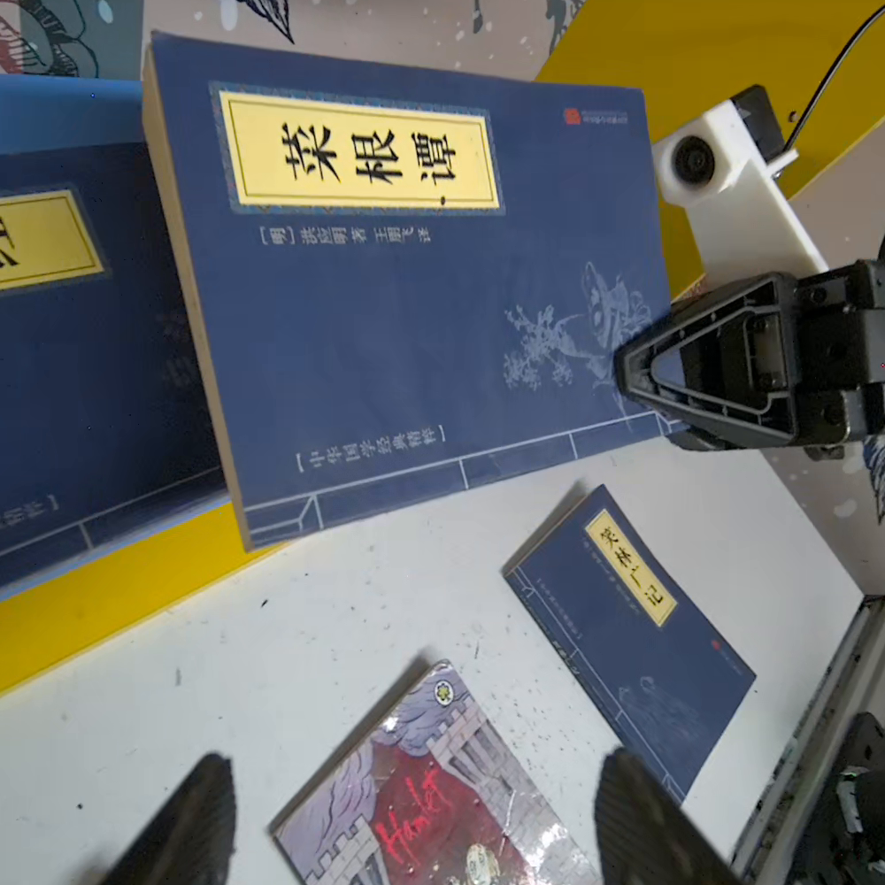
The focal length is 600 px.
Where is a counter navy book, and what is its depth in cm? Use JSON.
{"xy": [414, 221], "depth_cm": 19.0}
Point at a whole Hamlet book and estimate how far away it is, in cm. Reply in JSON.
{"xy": [450, 878], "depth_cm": 32.0}
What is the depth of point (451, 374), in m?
0.19
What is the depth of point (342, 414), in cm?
16.9
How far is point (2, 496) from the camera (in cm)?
15.8
